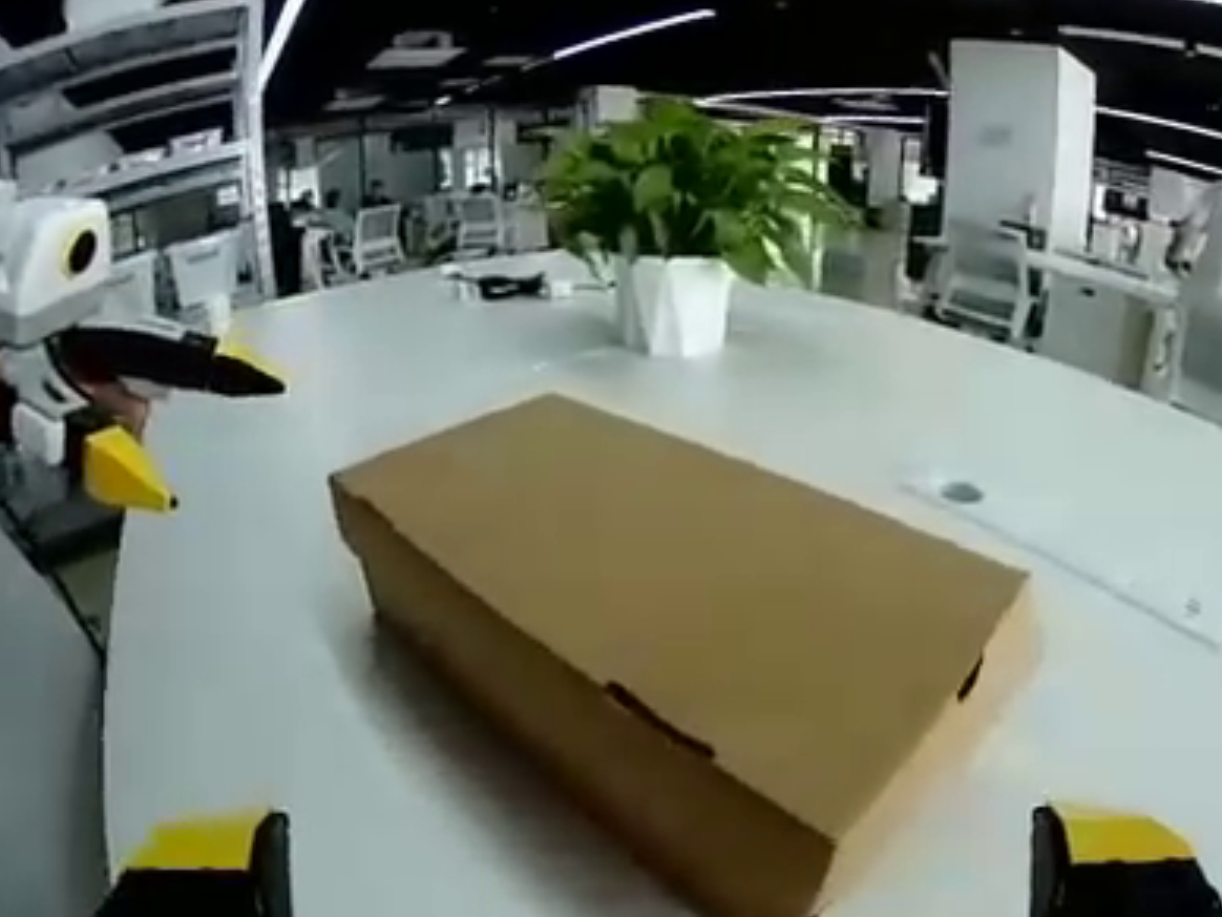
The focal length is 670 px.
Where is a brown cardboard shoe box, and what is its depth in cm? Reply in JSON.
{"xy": [741, 663], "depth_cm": 19.8}
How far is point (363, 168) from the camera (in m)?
5.685
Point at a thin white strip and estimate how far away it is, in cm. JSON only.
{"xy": [694, 17], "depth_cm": 452.8}
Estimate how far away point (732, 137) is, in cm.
68.8
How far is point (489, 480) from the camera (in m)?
0.307
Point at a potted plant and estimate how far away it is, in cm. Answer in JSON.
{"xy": [678, 200], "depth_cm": 68.6}
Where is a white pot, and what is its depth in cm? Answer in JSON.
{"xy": [672, 300], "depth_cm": 76.9}
